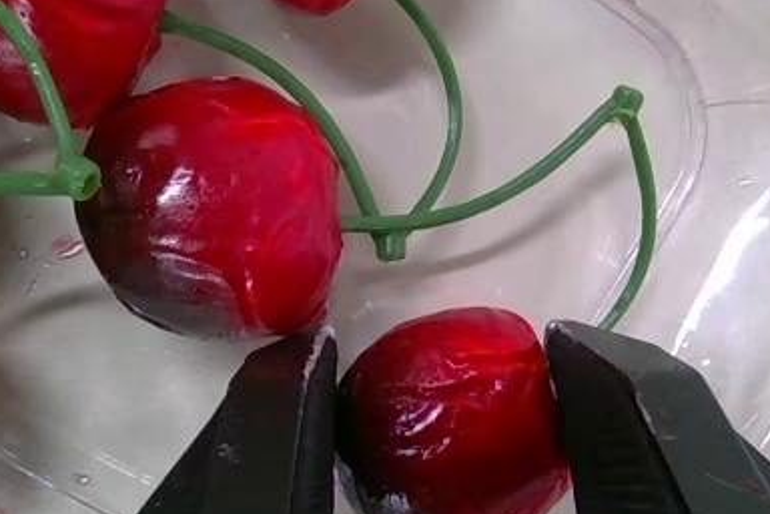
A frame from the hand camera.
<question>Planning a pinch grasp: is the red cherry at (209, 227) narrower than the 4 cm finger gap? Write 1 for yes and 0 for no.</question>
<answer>1</answer>
